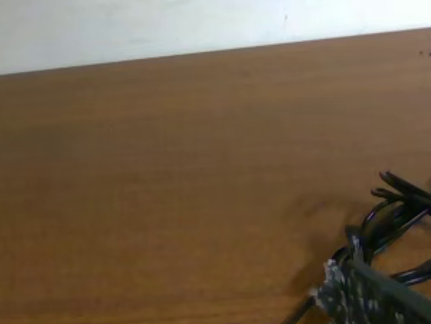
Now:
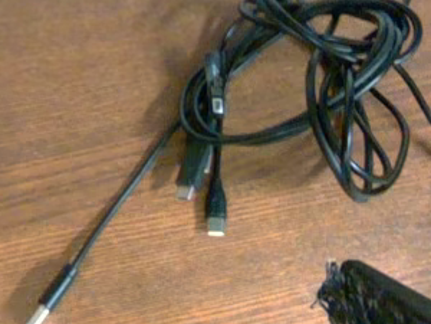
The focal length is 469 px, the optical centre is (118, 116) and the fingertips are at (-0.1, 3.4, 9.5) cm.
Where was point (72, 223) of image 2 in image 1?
out of view
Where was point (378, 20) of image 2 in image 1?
out of view
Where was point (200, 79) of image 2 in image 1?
[342, 253]
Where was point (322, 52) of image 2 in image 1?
out of view
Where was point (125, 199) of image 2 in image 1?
out of view
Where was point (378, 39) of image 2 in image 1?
out of view
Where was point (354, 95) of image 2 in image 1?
out of view
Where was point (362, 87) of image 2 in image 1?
out of view
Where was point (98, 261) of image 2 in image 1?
out of view
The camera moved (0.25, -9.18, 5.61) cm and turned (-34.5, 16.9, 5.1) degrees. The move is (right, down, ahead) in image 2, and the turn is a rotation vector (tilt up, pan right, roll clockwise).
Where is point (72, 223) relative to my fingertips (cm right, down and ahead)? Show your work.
Same point in image 1: out of view, so can't triangulate
Depth ≈ 23.1 cm
Right of the camera = (x − centre x) × depth ÷ focal length = (72 − 118) × 23.1 ÷ 469 = -2.3 cm
Down from the camera = (y − centre y) × depth ÷ focal length = (223 − 116) × 23.1 ÷ 469 = 5.3 cm
From the fingertips = (right, down, depth) − fingertips = (-2.3, 5.3, 23.1) − (-0.1, 3.4, 9.5) = (-2.2, 1.9, 13.6) cm
Between the fingers? no
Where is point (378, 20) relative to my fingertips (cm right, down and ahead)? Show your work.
Same point in image 1: out of view, so can't triangulate
Depth ≈ 20.6 cm
Right of the camera = (x − centre x) × depth ÷ focal length = (378 − 118) × 20.6 ÷ 469 = 11.4 cm
Down from the camera = (y − centre y) × depth ÷ focal length = (20 − 116) × 20.6 ÷ 469 = -4.2 cm
From the fingertips = (right, down, depth) − fingertips = (11.4, -4.2, 20.6) − (-0.1, 3.4, 9.5) = (11.5, -7.6, 11.1) cm
Between the fingers? no
